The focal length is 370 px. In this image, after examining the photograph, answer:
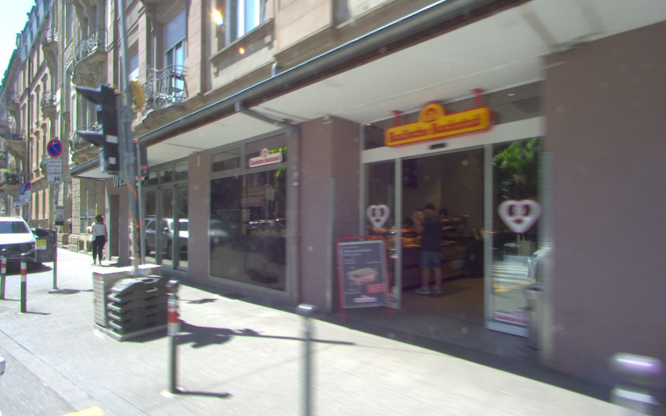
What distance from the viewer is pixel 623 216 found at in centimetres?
311

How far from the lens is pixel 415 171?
480 inches

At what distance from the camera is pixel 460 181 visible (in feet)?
29.8

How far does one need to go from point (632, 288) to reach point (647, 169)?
3.10 feet

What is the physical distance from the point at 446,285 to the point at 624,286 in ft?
15.0

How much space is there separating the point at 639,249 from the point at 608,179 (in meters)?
0.60

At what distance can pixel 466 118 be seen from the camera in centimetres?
459

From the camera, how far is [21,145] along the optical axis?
2963cm

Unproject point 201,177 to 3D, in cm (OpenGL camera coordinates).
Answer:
(-310, 69, -857)

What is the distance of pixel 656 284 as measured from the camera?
291cm

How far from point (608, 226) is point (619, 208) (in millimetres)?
167

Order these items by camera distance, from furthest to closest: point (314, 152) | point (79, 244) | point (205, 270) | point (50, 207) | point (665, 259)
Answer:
point (50, 207), point (79, 244), point (205, 270), point (314, 152), point (665, 259)

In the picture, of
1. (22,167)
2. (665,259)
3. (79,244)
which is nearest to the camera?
(665,259)

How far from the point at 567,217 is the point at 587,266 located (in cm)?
44

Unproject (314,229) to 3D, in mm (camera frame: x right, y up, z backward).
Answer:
(-290, -323, -5775)

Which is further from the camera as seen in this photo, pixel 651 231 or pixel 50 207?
pixel 50 207

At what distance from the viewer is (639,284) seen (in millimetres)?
3018

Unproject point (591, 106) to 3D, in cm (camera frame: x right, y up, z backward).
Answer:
(228, 86, -328)

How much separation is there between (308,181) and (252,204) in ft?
7.25

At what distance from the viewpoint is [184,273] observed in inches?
357

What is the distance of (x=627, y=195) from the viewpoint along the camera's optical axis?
3094mm

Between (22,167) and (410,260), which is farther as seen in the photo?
(22,167)

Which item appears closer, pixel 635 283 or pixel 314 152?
pixel 635 283
